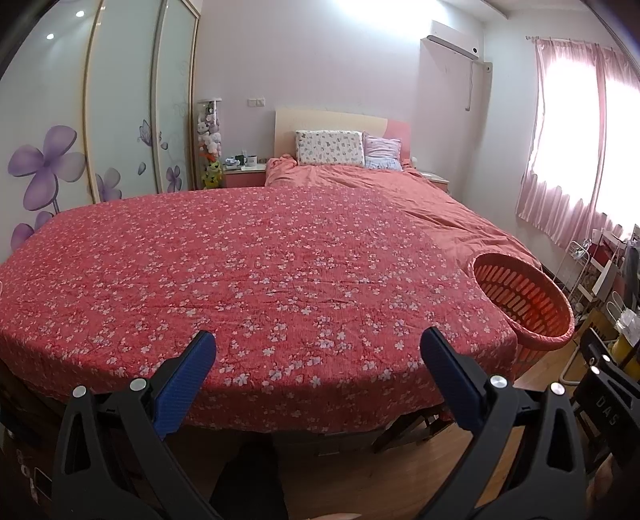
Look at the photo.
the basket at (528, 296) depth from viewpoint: 43.6 centimeters
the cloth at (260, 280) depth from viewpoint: 33.2 centimeters
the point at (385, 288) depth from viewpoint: 33.5 centimeters
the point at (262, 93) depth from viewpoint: 203.0 centimeters
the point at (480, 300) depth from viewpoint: 32.0 centimeters
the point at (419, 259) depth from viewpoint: 40.2 centimeters
